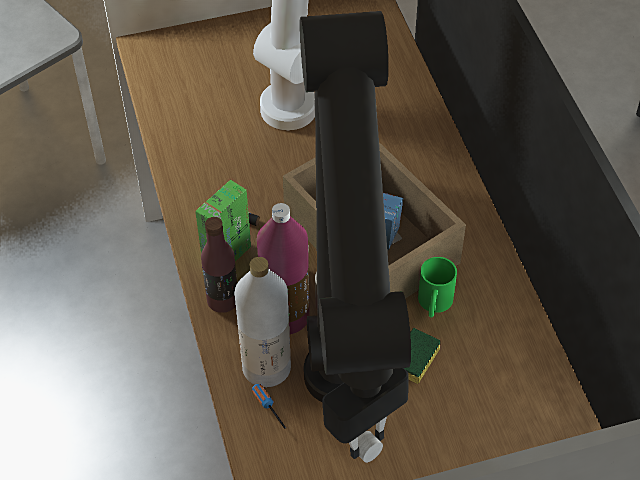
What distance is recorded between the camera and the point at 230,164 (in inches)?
98.91

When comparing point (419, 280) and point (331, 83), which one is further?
point (419, 280)

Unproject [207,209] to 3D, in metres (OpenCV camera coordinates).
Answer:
(-0.203, -0.055, 2.217)

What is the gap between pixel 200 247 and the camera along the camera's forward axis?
230.2 centimetres

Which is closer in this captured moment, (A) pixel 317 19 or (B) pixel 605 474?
(A) pixel 317 19

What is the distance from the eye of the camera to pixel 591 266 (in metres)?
2.248

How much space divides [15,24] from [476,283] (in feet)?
4.705

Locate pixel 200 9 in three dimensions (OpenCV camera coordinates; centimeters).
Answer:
(-26.8, -51.7, 275.0)

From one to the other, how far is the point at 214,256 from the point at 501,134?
2.428 ft

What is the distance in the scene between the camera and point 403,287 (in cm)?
227.1

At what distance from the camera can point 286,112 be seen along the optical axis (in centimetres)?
255.2

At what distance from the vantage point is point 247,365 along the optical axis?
2.156 meters

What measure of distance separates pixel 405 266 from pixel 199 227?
38.3 cm

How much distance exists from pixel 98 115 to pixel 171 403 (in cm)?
98.3

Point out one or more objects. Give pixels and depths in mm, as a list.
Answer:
- sponge [421,354]: 2197 mm
- mug [437,285]: 2220 mm

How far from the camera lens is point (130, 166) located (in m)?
3.388

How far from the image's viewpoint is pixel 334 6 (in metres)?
2.802
